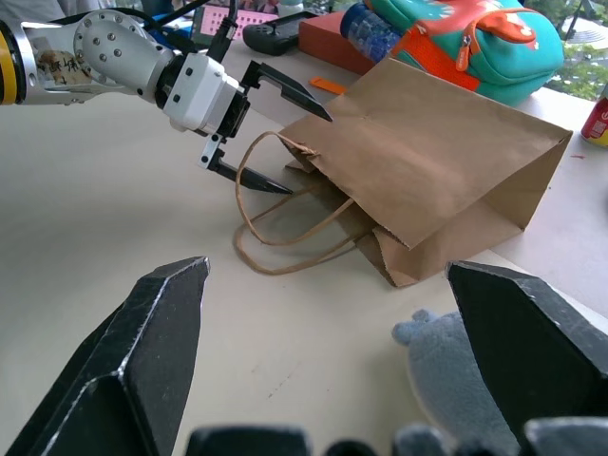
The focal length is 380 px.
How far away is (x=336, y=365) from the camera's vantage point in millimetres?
239

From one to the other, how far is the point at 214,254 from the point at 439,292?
18.1cm

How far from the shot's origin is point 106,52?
28.5cm

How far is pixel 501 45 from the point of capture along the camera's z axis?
0.439m

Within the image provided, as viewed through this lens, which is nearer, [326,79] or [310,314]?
[310,314]

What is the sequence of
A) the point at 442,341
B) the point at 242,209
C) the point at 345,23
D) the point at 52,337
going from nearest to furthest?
the point at 442,341
the point at 52,337
the point at 242,209
the point at 345,23

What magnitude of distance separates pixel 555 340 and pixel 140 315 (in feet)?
0.240

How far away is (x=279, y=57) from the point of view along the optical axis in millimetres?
682

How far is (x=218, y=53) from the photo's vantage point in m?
0.285

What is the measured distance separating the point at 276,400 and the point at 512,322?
0.180 metres

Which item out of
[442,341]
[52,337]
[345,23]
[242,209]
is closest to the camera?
[442,341]

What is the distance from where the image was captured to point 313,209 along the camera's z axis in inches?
13.84

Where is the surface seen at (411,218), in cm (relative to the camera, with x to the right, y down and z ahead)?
(8.4, -0.8, 28.3)

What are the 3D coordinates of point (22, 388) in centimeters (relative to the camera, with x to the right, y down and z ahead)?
(-17.5, 10.1, 23.4)

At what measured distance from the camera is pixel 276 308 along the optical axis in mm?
275

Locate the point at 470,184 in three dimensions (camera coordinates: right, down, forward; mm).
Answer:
(128, -33, 280)

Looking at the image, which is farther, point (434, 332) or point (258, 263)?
point (258, 263)

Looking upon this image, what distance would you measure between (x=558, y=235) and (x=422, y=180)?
0.422 ft

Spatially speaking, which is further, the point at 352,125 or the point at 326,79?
the point at 326,79

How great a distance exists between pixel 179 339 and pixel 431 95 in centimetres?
34.2

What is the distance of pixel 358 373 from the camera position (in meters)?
0.233

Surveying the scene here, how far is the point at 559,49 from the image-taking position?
52.0 cm

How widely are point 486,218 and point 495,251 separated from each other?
0.039 meters
